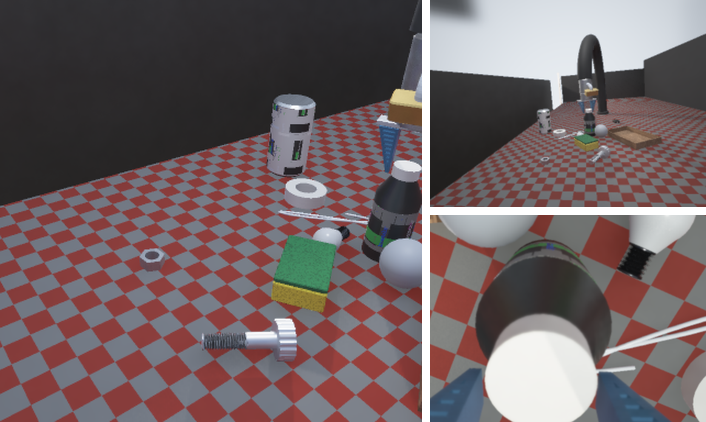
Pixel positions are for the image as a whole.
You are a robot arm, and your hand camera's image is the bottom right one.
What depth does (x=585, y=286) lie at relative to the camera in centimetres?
10.3

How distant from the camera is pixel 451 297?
19.1 centimetres

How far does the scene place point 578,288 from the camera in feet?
0.326

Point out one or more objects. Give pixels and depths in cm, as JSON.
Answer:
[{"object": "bulb", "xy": [656, 222], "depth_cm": 15.3}, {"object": "bottle", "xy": [543, 344], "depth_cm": 7.4}]

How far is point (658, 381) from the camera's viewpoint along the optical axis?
22.5 cm

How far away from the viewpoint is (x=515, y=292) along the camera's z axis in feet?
0.311

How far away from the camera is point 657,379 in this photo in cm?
22.4

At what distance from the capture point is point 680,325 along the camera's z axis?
0.679ft

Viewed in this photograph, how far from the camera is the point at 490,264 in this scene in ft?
0.608
